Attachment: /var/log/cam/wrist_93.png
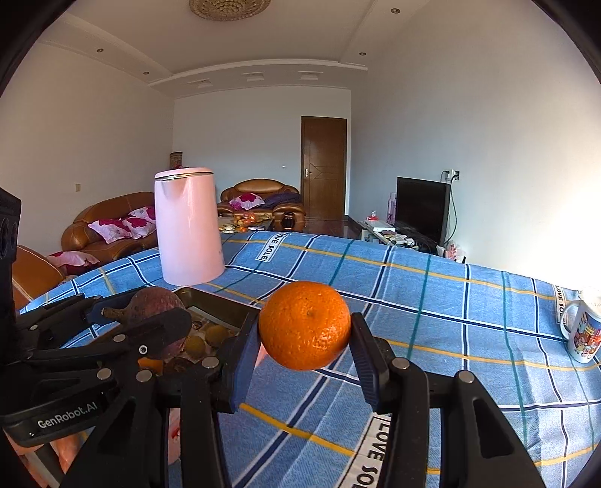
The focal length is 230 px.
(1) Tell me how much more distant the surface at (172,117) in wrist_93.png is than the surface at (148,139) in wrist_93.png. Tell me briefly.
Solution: About 57 centimetres further away.
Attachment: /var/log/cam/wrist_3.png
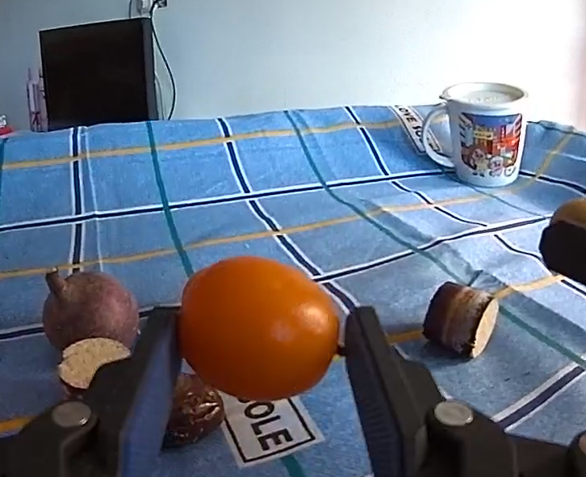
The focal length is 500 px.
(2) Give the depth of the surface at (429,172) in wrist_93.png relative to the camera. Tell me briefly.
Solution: Roughly 169 centimetres from the viewpoint.
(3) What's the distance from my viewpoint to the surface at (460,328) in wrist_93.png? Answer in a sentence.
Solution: I'd say 27 centimetres.
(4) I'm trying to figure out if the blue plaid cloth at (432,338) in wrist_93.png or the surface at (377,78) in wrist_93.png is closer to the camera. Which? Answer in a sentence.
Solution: The blue plaid cloth at (432,338) in wrist_93.png is closer.
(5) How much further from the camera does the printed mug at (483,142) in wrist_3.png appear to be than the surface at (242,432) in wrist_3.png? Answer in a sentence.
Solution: I'd say 28 centimetres.
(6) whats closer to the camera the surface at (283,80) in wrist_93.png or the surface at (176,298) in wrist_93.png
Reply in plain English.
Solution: The surface at (176,298) in wrist_93.png, by the look of it.
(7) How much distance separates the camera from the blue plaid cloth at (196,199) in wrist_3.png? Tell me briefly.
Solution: Roughly 44 centimetres from the viewpoint.
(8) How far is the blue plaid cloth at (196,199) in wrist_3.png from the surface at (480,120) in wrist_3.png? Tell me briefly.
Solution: Roughly 29 centimetres in a straight line.
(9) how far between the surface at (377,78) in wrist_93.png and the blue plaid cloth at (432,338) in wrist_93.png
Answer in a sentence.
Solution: They're about 348 centimetres apart.
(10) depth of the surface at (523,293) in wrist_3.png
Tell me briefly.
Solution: About 29 centimetres.
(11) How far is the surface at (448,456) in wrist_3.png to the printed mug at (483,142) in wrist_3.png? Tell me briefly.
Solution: Roughly 46 centimetres.
